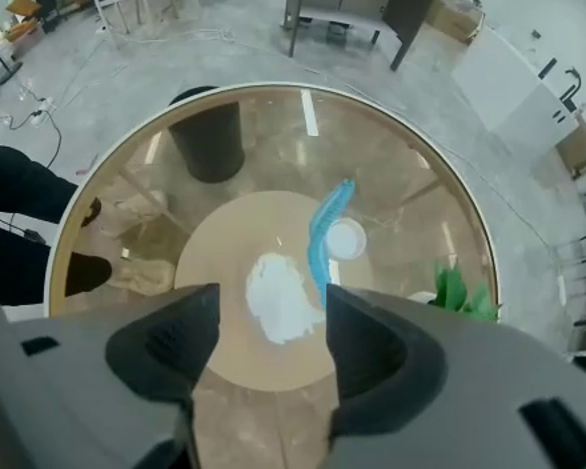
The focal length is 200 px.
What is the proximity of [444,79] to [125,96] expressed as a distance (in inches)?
88.59

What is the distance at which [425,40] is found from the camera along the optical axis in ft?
4.363

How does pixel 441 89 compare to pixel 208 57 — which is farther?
pixel 441 89

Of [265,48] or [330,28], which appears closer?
[265,48]

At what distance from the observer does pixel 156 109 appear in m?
0.667

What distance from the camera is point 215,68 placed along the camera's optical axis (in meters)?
0.775

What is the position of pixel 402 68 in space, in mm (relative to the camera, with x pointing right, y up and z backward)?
(832, 1123, -1039)

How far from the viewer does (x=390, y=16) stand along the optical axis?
2.658ft

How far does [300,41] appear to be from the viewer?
0.941 metres

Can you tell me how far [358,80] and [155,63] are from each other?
122.9 centimetres

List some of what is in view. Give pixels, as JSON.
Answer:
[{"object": "white paper", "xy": [280, 300]}, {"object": "small white cap", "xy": [342, 241]}]

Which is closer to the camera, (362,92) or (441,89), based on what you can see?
(362,92)

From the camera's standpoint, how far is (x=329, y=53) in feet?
3.093

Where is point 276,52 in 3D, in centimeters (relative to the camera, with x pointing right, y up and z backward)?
(-7.5, 105.9, -87.3)

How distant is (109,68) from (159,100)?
2.157ft

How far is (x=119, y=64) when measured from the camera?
0.692 meters

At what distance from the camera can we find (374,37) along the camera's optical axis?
1.064m

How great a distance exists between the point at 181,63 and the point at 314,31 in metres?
1.015
